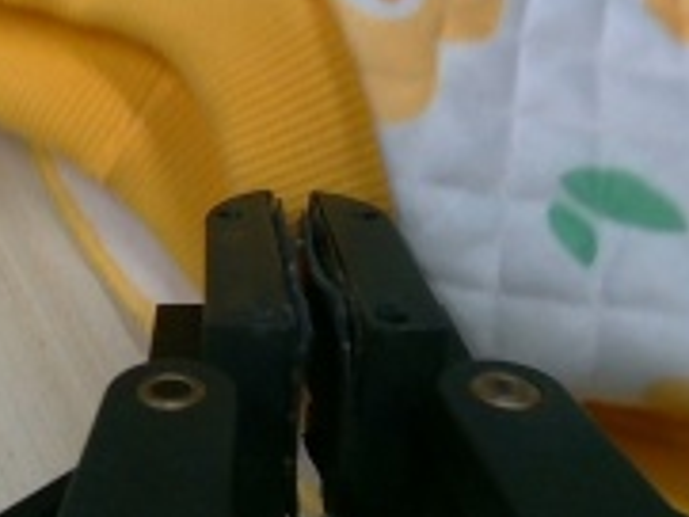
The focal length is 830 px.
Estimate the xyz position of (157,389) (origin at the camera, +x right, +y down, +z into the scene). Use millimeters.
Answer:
(-16, 11, 70)

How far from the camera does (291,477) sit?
0.259 feet

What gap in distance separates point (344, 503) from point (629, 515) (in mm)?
28

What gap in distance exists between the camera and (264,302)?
75 millimetres

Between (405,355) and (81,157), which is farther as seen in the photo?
(81,157)

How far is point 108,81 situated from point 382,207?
0.172 ft

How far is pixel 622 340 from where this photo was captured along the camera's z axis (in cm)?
9.7

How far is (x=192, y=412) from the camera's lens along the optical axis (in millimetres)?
66

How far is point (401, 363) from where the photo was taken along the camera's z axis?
2.93 inches

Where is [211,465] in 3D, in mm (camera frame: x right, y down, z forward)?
(-10, 15, 60)

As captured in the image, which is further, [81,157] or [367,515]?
[81,157]

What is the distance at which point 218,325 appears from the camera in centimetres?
7.3

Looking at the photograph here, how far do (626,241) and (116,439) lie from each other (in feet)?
0.249

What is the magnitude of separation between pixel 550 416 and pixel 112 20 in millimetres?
79

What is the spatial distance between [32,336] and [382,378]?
3.10 inches

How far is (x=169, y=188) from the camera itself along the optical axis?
11.9 centimetres

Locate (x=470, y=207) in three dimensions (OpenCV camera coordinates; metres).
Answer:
(0.014, -0.006, 0.096)

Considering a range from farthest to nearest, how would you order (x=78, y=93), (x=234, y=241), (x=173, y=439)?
1. (x=78, y=93)
2. (x=234, y=241)
3. (x=173, y=439)

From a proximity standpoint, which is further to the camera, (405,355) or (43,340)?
(43,340)

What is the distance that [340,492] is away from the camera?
3.12 inches

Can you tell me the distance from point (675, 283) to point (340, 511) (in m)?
0.057

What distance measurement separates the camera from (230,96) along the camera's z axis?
10.0cm

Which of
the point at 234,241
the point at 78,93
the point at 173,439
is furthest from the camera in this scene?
the point at 78,93
